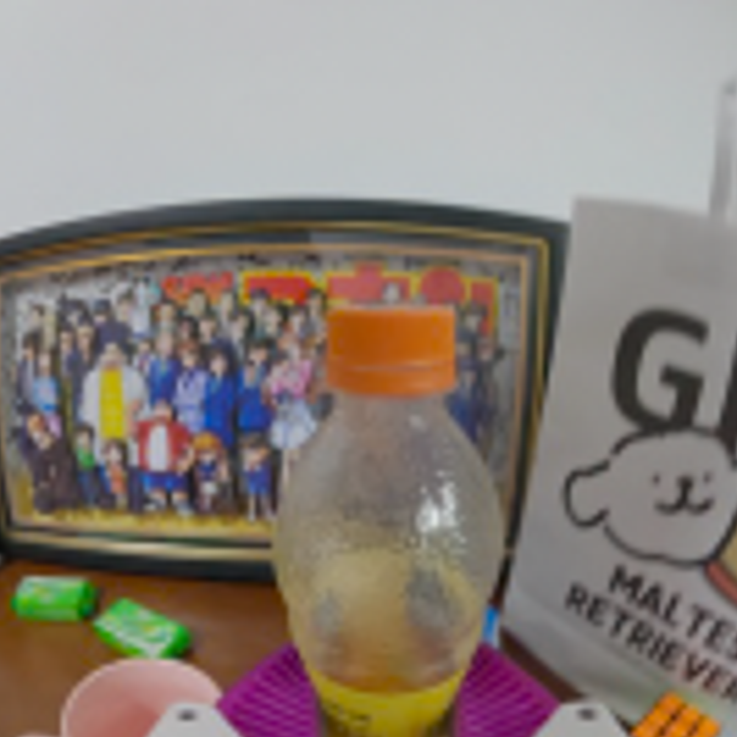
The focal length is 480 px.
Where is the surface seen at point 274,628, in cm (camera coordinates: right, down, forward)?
(-8.5, 22.2, 37.1)

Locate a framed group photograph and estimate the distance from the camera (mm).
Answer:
(202,385), 420 mm

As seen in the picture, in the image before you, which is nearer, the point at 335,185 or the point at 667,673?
the point at 667,673

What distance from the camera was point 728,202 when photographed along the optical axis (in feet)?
0.688

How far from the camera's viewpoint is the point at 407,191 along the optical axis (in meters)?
0.443

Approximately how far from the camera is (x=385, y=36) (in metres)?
0.409

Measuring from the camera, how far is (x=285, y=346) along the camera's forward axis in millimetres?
425

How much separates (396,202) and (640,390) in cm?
24.8

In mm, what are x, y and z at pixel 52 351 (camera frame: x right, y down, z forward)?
(-317, -30, 411)

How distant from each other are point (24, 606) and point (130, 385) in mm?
241

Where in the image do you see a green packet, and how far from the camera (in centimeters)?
(141, 628), 32.3 centimeters

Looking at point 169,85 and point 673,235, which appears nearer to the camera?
point 673,235

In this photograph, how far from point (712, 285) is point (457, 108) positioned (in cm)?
31.0

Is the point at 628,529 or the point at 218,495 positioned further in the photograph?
the point at 218,495

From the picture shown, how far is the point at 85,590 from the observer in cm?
36.1

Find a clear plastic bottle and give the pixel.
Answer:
[390, 551]

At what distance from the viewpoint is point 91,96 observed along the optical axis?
1.335ft

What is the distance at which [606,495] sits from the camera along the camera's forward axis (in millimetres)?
286

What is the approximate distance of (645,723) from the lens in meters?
0.199

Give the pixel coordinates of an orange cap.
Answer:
(390, 351)

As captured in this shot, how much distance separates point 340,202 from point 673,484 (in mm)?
331
